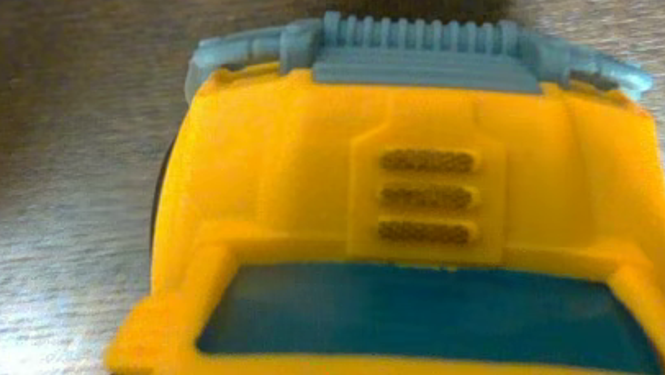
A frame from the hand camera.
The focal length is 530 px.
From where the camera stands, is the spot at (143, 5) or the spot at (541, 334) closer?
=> The spot at (541, 334).
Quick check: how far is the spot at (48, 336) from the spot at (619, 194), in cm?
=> 10.9 cm.
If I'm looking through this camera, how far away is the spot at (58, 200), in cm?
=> 10.3 cm.
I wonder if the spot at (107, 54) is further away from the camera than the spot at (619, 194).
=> Yes.
